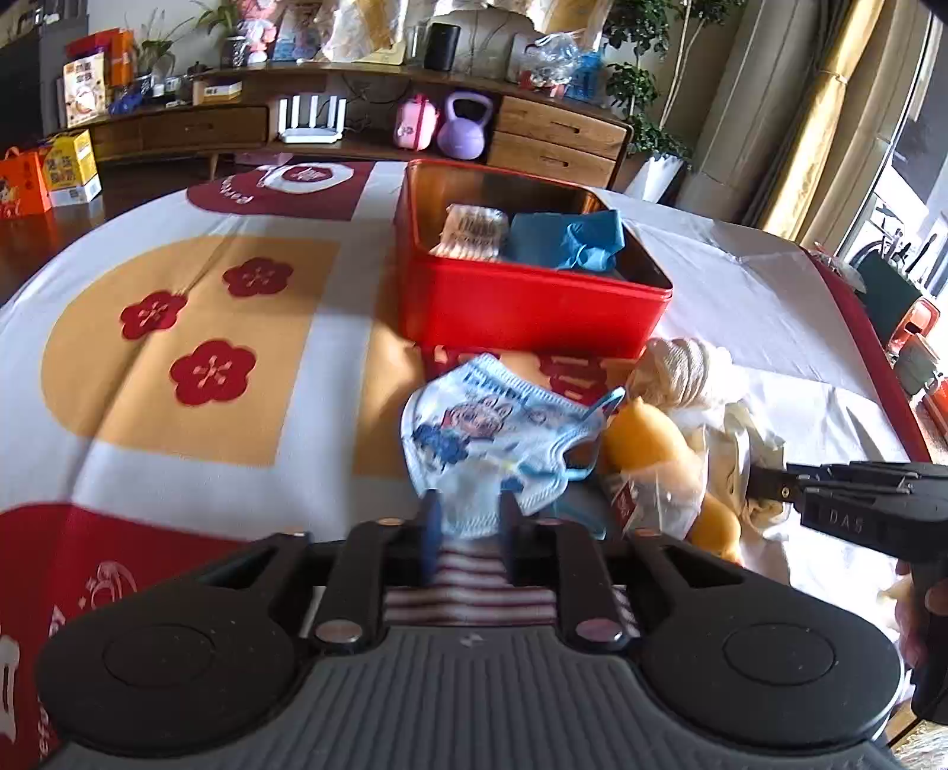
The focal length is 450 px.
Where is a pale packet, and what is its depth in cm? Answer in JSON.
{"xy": [471, 231], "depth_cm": 32.6}
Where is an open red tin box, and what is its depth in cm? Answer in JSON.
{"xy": [534, 308], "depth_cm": 26.4}
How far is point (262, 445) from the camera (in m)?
0.203
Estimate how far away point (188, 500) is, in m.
0.173
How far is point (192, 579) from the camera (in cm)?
6.5
